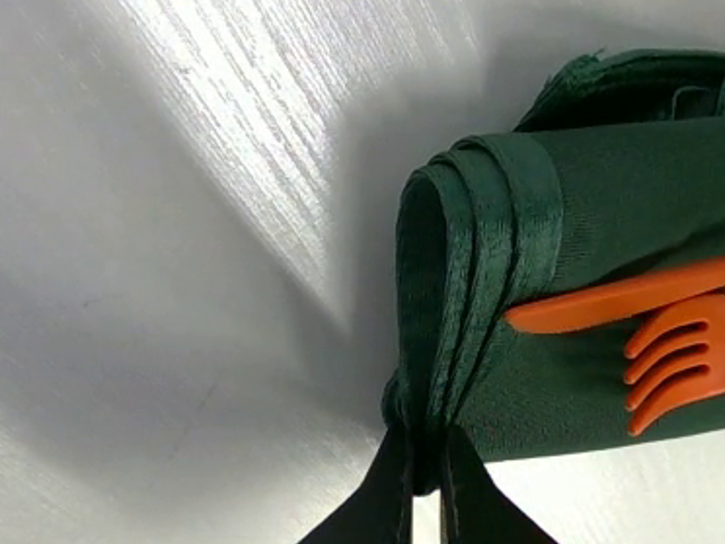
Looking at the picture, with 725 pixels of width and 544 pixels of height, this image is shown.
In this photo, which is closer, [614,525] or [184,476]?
[184,476]

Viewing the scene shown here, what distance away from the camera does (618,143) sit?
126 millimetres

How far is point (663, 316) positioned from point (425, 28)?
66mm

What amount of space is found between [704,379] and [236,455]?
9.2 centimetres

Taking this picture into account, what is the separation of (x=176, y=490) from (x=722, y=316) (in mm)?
107

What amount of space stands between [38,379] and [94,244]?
23mm

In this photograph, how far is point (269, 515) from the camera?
14.8 cm

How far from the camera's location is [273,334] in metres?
0.132

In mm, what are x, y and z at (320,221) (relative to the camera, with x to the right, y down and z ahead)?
(-6, -8, 127)

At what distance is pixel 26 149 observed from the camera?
0.350 feet

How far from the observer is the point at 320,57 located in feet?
0.380

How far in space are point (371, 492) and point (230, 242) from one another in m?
0.044

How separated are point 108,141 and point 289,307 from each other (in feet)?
0.126

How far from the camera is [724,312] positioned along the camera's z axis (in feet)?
0.461

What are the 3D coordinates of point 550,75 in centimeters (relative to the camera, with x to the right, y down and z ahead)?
(3.2, -3.3, 13.1)

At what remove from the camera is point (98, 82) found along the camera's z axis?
107 millimetres

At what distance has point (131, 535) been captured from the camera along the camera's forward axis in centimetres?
13.8

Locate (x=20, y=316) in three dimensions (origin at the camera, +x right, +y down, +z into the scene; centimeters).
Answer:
(-4.9, 0.7, 11.5)

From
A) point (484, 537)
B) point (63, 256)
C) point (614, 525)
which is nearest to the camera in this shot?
point (484, 537)

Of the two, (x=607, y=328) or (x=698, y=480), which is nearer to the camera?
(x=607, y=328)

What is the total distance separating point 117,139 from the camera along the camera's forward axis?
0.110 m

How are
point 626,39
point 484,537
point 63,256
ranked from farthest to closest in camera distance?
point 626,39
point 63,256
point 484,537

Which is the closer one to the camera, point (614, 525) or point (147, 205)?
point (147, 205)
